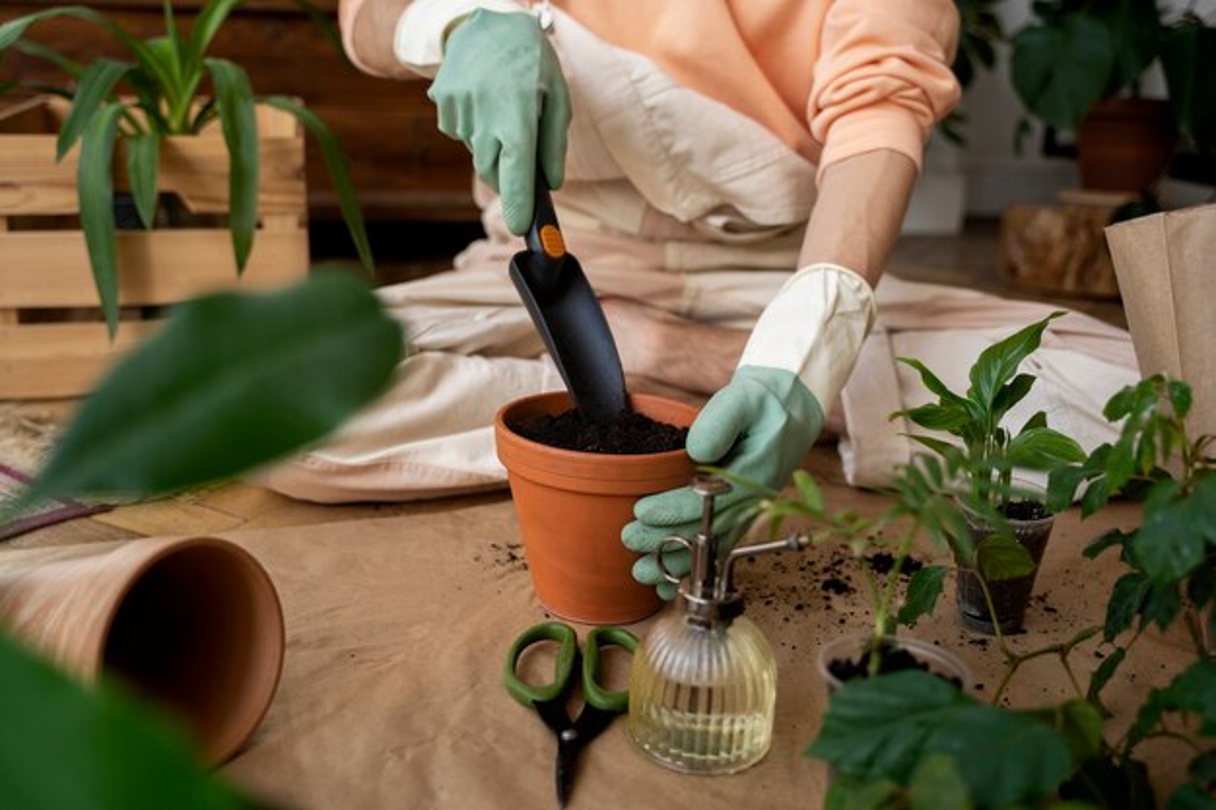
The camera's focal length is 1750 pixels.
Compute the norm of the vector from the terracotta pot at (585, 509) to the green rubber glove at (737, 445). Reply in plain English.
The real-world distance between the terracotta pot at (585, 509) and the green rubber glove at (737, 445) is approximately 4.6 inches.
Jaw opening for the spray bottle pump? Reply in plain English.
To fit around the spray bottle pump, the fingers should spread 3.2 inches.
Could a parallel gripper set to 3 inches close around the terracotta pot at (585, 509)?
No
